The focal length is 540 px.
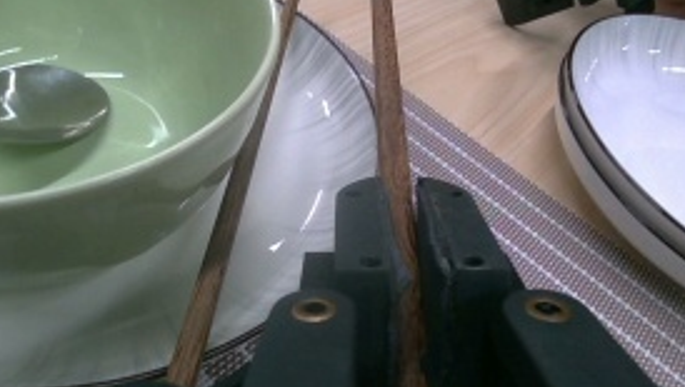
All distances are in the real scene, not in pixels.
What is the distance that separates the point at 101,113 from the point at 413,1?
19.8 cm

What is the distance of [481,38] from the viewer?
30.0 cm

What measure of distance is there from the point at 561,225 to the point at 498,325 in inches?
6.44

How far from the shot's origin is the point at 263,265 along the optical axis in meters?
0.168

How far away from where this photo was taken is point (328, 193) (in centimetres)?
18.4

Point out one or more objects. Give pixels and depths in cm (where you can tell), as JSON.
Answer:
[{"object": "metal spoon", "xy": [31, 103], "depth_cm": 16.6}, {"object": "brown chopstick", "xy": [386, 78]}]

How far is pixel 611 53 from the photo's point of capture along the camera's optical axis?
0.264 metres

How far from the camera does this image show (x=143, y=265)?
164mm

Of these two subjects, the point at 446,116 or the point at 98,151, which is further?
the point at 446,116

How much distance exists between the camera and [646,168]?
0.241 meters

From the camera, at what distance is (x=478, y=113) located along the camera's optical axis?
256 millimetres

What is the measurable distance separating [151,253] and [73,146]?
0.142ft

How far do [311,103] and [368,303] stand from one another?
14.1 centimetres

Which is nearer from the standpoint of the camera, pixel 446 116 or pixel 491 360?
pixel 491 360

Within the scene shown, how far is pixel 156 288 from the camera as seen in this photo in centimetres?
15.8

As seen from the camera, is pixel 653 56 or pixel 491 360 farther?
pixel 653 56

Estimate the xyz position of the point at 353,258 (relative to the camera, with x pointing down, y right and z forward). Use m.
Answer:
(0.010, 0.002, 0.081)

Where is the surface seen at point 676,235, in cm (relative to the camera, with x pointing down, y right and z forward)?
(1.4, 11.1, 17.8)
